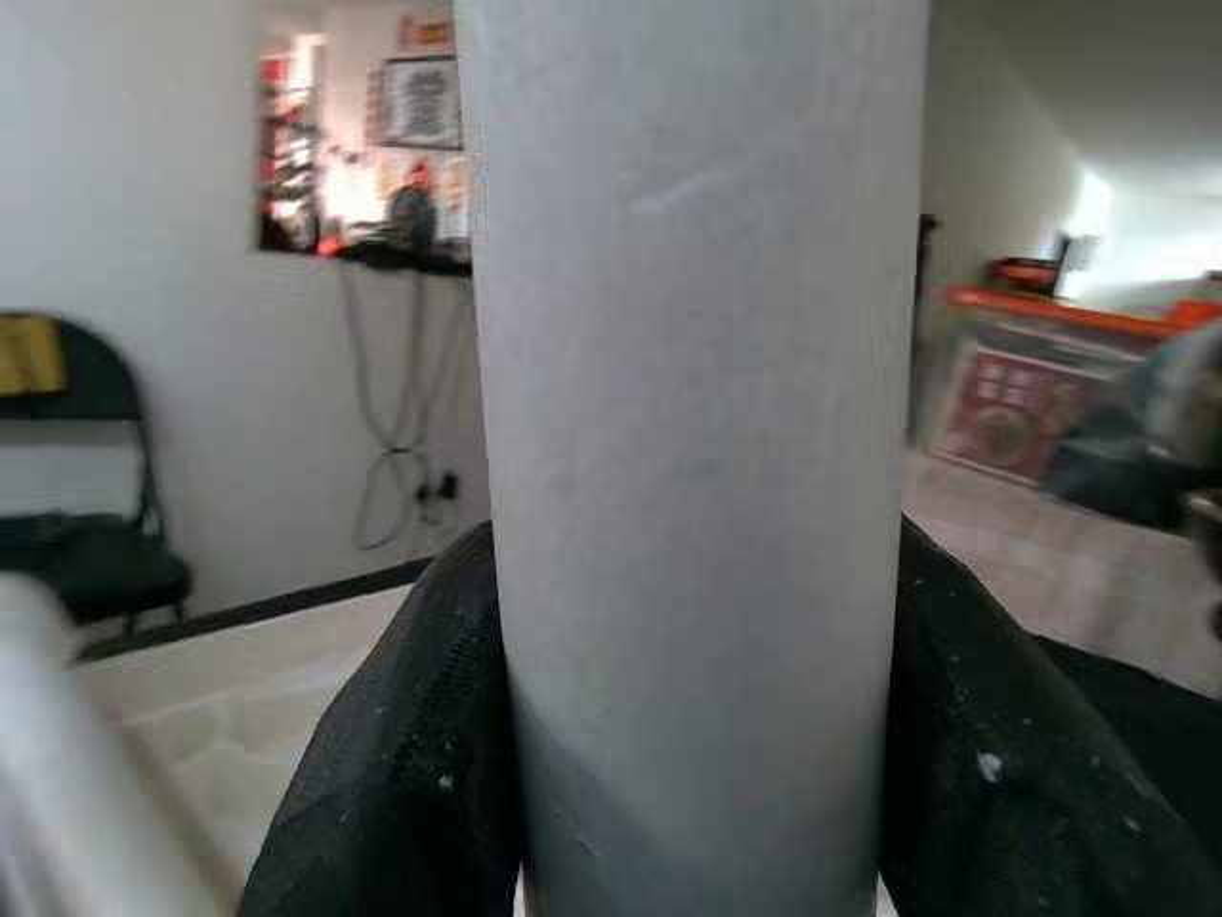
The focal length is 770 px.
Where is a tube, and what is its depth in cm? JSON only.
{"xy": [688, 440], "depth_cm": 5.6}
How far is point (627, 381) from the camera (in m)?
0.056
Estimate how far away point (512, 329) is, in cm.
6.1
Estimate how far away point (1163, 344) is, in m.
0.952
